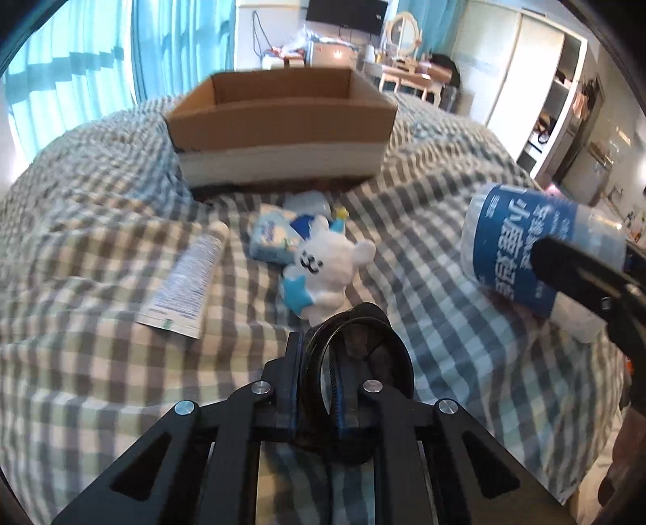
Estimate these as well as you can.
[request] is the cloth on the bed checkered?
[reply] Yes, it's checkered.
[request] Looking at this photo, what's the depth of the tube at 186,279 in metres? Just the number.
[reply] 0.131
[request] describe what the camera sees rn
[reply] A gripper is over a checkered bedspread with an open cardboard box, a small white plush toy, a tube, a small packet and a blue-labelled container, with curtains and a wardrobe behind.
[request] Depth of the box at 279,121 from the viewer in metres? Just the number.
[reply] 0.187
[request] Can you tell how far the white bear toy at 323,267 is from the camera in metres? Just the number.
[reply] 0.155
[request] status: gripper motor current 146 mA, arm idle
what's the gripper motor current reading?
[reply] The gripper motor current is 146 mA.
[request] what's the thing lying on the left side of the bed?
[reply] A white squeeze tube
